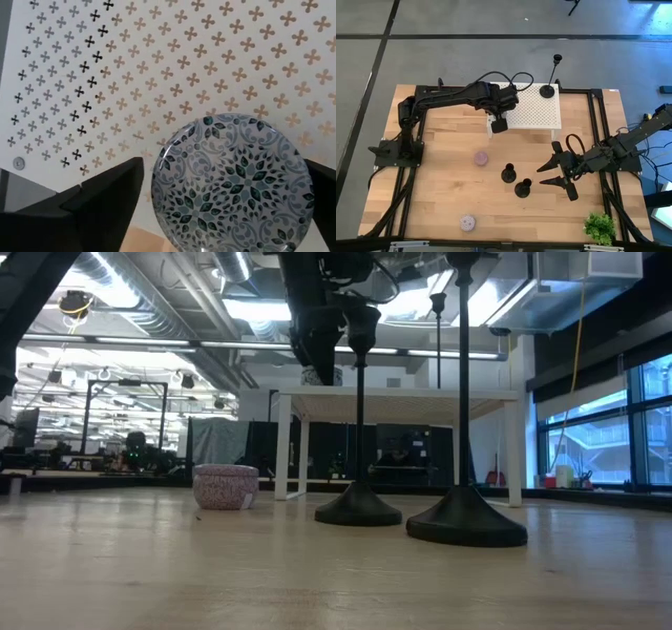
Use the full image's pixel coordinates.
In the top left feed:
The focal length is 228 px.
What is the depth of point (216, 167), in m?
0.085
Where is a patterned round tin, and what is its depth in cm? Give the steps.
Position in the image: (232, 184)
Opposite edges: (151, 182), (312, 182)
Apparent span = 312 − 151 = 161 px
Real span ≈ 6.0 cm
Distance = focal length × real span / apparent span = 228 × 6.0 / 161 = 8.5 cm
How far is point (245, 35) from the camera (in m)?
0.117
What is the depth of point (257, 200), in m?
0.083
